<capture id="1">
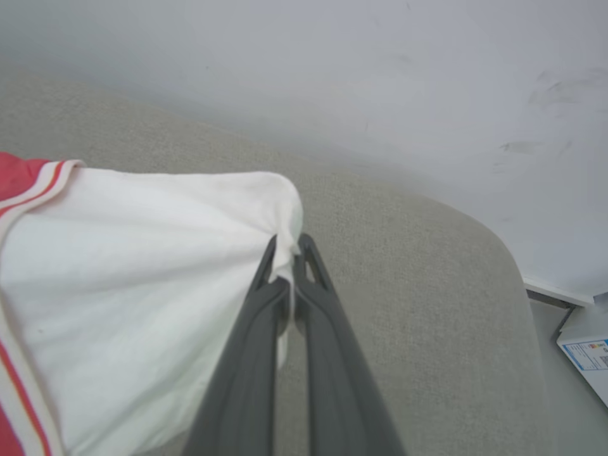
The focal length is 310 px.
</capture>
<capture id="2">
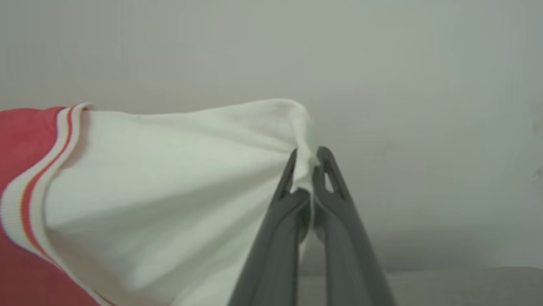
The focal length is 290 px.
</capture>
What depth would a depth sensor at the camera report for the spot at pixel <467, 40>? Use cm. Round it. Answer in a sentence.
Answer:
The camera is separated from the spot at pixel <467, 40> by 25 centimeters.
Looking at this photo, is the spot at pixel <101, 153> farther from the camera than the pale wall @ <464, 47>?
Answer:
no
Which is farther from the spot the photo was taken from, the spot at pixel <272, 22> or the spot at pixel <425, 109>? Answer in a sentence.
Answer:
Given the spot at pixel <272, 22> and the spot at pixel <425, 109>, the farther one from the lens is the spot at pixel <425, 109>.
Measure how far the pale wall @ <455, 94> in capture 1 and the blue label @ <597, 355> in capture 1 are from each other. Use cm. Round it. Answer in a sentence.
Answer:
The blue label @ <597, 355> in capture 1 lies at a distance from the pale wall @ <455, 94> in capture 1 of about 69 centimeters.
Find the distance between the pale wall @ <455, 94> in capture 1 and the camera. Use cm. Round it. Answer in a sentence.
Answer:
The camera is separated from the pale wall @ <455, 94> in capture 1 by 39 centimeters.
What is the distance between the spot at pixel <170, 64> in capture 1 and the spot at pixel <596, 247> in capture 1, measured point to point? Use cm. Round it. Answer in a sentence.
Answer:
The real-world distance between the spot at pixel <170, 64> in capture 1 and the spot at pixel <596, 247> in capture 1 is approximately 81 centimeters.
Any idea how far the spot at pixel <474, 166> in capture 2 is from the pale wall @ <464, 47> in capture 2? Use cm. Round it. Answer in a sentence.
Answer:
The pale wall @ <464, 47> in capture 2 lies at a distance from the spot at pixel <474, 166> in capture 2 of about 16 centimeters.
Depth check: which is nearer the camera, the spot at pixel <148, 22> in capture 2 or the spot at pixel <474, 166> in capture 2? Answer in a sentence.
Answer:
In the depth comparison of the spot at pixel <148, 22> in capture 2 and the spot at pixel <474, 166> in capture 2, the closer one is the spot at pixel <148, 22> in capture 2.
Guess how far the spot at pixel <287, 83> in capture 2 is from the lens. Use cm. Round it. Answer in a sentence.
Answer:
The camera is separated from the spot at pixel <287, 83> in capture 2 by 29 centimeters.
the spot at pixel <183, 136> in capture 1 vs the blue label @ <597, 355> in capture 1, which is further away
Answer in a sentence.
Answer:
Out of the spot at pixel <183, 136> in capture 1 and the blue label @ <597, 355> in capture 1, the one further from the camera is the blue label @ <597, 355> in capture 1.
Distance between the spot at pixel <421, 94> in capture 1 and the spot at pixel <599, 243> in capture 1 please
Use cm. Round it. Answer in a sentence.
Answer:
The estimated distance from the spot at pixel <599, 243> in capture 1 to the spot at pixel <421, 94> in capture 1 is 49 centimeters.
